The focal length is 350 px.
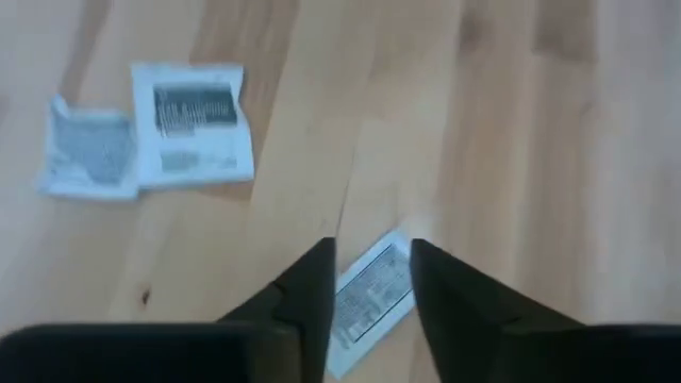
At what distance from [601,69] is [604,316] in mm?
131

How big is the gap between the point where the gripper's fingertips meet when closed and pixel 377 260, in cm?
5.0

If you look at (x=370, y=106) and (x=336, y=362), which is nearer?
(x=336, y=362)

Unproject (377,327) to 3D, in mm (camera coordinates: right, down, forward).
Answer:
(15, 59, 152)

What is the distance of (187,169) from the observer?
15.7cm

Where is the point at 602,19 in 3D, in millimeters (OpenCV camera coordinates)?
(148, -99, 195)

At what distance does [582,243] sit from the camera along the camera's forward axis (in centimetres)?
16.9

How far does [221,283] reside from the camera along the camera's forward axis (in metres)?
0.150

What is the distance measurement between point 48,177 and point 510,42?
0.773ft

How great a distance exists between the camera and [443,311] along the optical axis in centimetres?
7.8

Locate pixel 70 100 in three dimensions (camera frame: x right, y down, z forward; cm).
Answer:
(-12.6, -4.3, 15.8)

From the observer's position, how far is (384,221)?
162mm

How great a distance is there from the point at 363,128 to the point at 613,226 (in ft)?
0.445

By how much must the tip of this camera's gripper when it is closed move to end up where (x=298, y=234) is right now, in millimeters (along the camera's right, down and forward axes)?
(-31, 0, 48)

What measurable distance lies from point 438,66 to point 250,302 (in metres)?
0.158

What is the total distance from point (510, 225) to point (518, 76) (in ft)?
0.264

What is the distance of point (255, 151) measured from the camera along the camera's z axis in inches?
6.37

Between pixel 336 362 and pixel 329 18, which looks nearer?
pixel 336 362

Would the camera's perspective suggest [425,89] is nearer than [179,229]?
No

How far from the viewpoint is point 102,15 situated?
167 millimetres

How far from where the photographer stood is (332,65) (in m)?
0.174

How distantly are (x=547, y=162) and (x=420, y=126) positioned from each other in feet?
0.224

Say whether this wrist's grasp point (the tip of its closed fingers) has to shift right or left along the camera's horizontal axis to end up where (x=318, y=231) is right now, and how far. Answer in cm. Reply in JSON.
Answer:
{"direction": "left", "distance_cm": 2.2}

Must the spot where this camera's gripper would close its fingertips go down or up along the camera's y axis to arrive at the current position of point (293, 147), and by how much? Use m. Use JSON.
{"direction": "up", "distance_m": 0.040}

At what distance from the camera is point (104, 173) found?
0.499 ft
